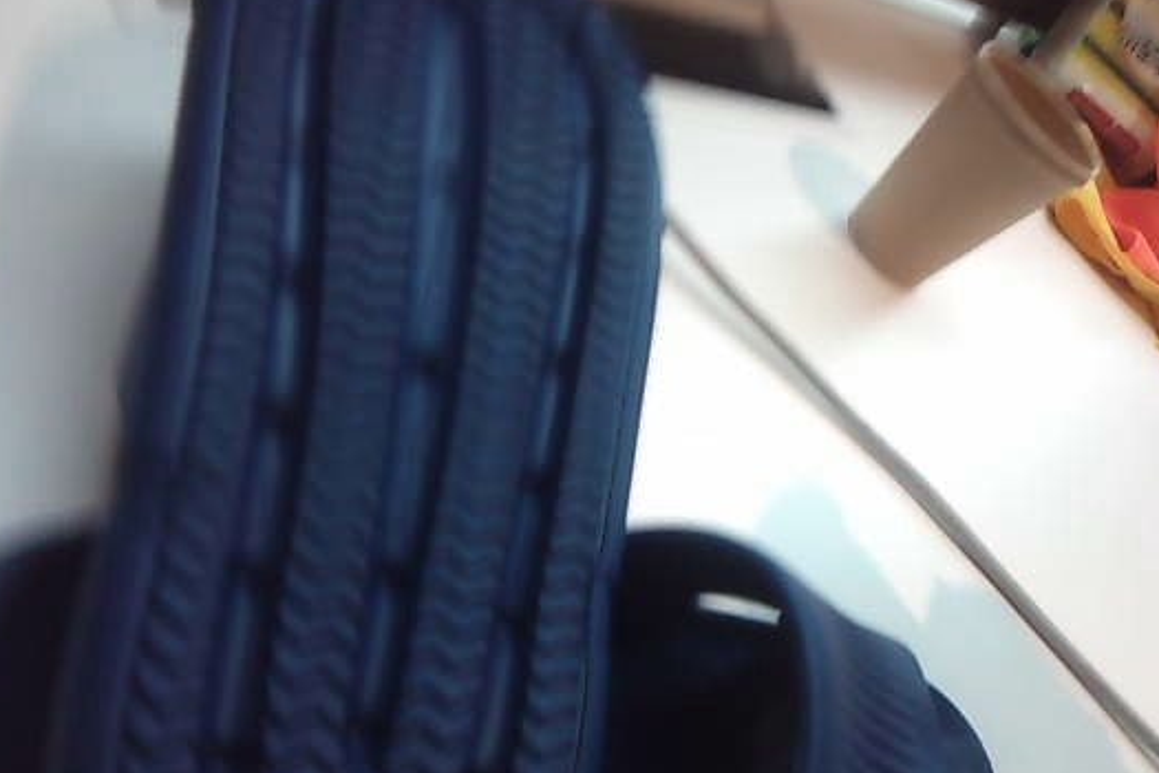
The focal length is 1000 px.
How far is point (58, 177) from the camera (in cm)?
26.0
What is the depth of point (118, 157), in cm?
27.4
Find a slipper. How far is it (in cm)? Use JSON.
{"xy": [341, 637], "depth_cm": 17.4}
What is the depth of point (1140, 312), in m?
0.709
